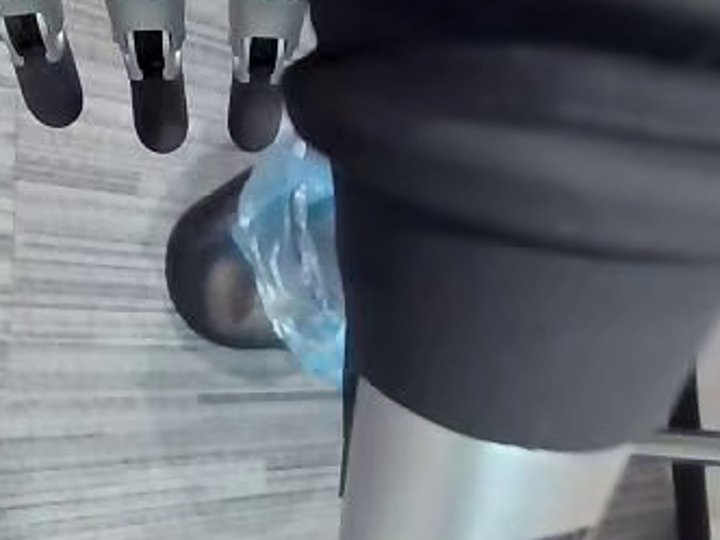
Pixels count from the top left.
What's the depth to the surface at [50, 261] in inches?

22.4

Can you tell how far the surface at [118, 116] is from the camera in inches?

24.4

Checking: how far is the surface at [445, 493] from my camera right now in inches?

3.2

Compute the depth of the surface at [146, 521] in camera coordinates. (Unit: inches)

24.1

